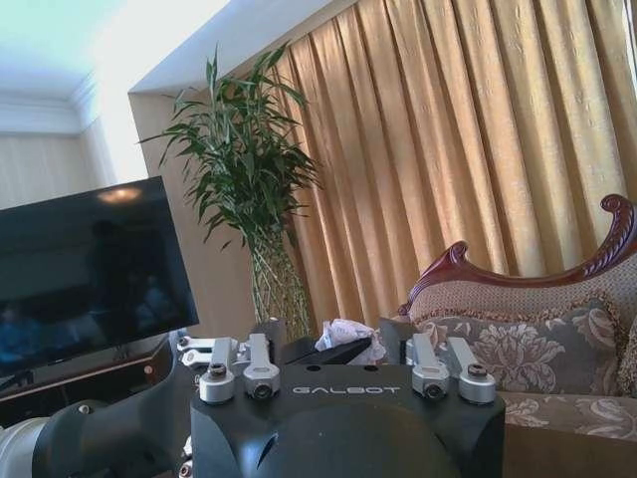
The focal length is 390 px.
How big is the depth gap between the surface at (288,166) and the surface at (610,247)? Answer in m. No need to be exact.
0.8 meters
Measure the straight-line distance from the surface at (253,313) to the surface at (349,121). Answer in m. No need to be exact.
1.6 meters
Quick one: depth of the surface at (253,313)? Answer in m. No need to be exact.
3.0 meters
The surface at (238,18) to the surface at (240,315), how far? Answer in m. No need to be exact.
2.0 meters
In this image, which is closer: the surface at (349,121) or the surface at (240,315)?
the surface at (349,121)
